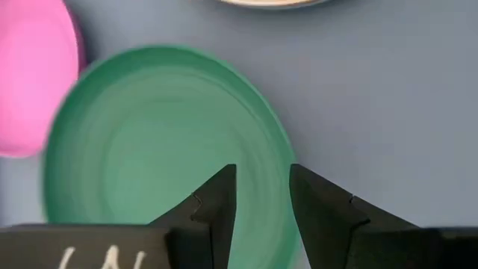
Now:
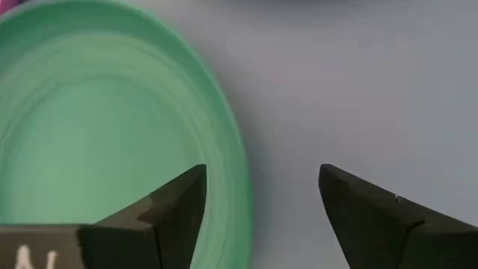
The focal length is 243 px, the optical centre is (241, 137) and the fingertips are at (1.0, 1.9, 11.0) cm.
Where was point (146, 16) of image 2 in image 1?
[194, 51]
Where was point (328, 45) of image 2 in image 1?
[330, 49]
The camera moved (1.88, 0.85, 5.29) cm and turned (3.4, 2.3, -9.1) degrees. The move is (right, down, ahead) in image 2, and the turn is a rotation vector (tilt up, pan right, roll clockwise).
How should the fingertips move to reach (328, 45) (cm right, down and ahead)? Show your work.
Same point in image 1: (330, 49)
Lens distortion: small
With the camera's turn undone = (330, 49) rotated by (-3.4, -2.3, 9.1) degrees = (329, 80)
Parallax in y = 80 − 45 = 35 px
Pixels from centre = 80 − 137 = -57 px
Depth = (focal length × move down − pixels from centre × move ahead) / parallax = (243 × 0.85 − (-57) × 5.29) / 35 = (206.55 − (-301.53)) / 35 = 508.08 / 35 = 14.5 cm
Right of the camera = (x − centre x) × depth / focal length = (328 − 241) × 14.5 / 243 = 5.2 cm
Down from the camera = (y − centre y) × depth / focal length = (45 − 137) × 14.5 / 243 = -5.5 cm
Offset = (right, down, depth) − fingertips = (5.2, -5.5, 14.5) − (1.0, 1.9, 11.0) = (4.2, -7.4, 3.5) cm
Would closing now pinch that exact spot? no
